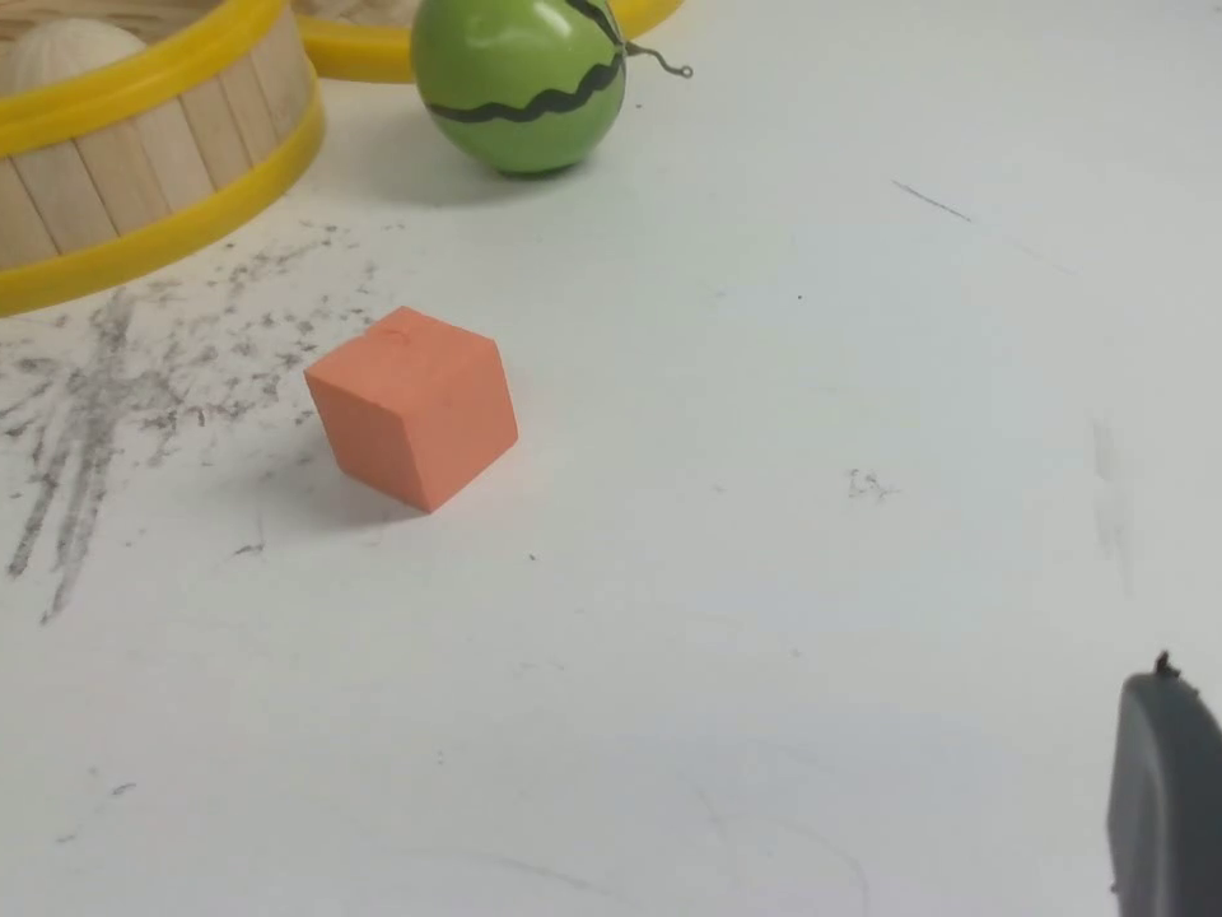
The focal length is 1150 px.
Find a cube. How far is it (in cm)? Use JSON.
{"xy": [409, 386], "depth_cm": 29.1}
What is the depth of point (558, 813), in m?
0.24
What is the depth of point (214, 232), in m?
0.41
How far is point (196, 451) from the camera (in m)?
0.33
